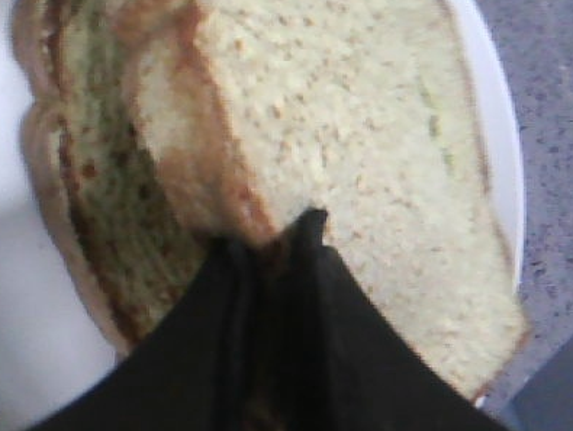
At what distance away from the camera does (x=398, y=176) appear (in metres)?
0.154

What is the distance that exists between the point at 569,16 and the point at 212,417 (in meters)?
0.268

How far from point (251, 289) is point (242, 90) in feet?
0.113

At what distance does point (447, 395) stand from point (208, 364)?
0.026 metres

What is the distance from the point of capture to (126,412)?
0.071 metres

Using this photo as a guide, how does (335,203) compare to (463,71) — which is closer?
(335,203)

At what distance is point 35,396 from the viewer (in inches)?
6.38

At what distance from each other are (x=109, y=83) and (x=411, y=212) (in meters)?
0.070

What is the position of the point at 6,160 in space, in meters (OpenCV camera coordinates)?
(-0.061, -0.012, 0.155)

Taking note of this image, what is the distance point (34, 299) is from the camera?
161mm

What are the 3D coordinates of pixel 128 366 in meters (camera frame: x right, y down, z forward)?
(-0.018, 0.017, 0.082)

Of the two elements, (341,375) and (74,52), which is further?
(74,52)

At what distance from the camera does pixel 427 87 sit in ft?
0.546

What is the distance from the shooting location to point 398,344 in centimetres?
9.1

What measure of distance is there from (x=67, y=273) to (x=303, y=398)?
0.283ft

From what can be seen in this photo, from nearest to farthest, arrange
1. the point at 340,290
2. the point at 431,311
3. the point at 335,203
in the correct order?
the point at 340,290 → the point at 335,203 → the point at 431,311

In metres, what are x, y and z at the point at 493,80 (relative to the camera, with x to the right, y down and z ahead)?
(0.067, -0.044, 0.228)

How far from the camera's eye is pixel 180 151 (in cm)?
12.0

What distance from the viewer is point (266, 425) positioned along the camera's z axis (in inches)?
4.46

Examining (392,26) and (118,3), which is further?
(392,26)

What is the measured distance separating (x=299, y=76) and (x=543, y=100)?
0.569ft

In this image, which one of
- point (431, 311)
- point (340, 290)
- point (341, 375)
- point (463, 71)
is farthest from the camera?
point (463, 71)

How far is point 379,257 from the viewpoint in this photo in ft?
0.484
